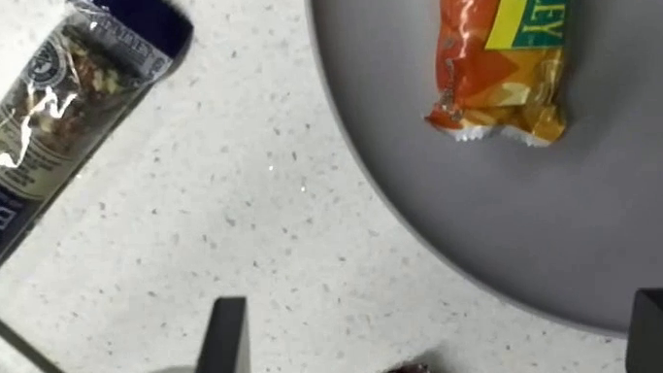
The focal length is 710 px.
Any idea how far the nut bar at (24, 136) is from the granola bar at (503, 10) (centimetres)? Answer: 17.2 centimeters
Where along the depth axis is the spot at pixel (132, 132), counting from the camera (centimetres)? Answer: 27.4 centimeters
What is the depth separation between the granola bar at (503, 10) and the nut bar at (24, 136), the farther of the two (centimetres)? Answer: 3.5 centimeters
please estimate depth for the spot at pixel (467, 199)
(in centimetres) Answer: 26.2 centimeters
